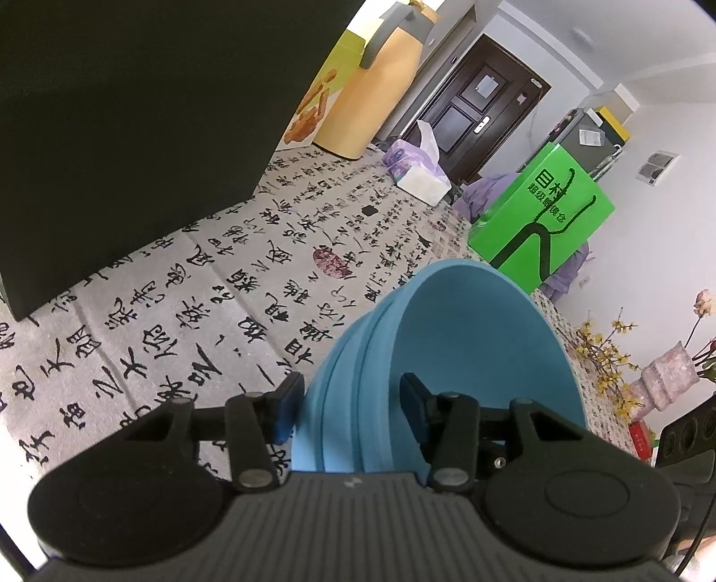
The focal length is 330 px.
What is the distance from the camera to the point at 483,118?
421.8 centimetres

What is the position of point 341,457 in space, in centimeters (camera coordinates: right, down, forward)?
(-0.4, 4.8, 9.3)

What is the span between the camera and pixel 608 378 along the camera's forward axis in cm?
63.3

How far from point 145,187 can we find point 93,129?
2.82 inches

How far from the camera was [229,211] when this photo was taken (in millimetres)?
308

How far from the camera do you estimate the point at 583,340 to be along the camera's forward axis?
672mm

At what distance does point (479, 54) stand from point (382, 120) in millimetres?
4882

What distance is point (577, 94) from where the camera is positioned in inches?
133.38

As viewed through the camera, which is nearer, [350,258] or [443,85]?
[350,258]

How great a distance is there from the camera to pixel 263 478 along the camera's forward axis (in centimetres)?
5.9

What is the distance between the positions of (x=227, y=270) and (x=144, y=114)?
0.481 ft

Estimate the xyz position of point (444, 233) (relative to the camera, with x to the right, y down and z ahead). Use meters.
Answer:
(0.169, -0.120, 0.605)

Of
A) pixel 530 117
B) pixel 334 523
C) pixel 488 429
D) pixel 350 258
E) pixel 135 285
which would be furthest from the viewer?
pixel 530 117

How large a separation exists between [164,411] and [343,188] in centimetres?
45.0

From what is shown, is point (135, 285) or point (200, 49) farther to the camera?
point (135, 285)

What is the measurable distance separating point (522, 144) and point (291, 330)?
5.175 meters

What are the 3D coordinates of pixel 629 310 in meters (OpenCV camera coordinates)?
(1.452, 0.070, 1.321)

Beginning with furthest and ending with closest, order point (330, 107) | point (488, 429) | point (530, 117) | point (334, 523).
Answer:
point (530, 117)
point (330, 107)
point (488, 429)
point (334, 523)

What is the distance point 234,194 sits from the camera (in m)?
0.299

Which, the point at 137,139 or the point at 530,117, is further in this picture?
the point at 530,117

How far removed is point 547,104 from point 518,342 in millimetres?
5271

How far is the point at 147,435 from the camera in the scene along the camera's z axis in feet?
0.235

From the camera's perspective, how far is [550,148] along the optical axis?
1.709 feet
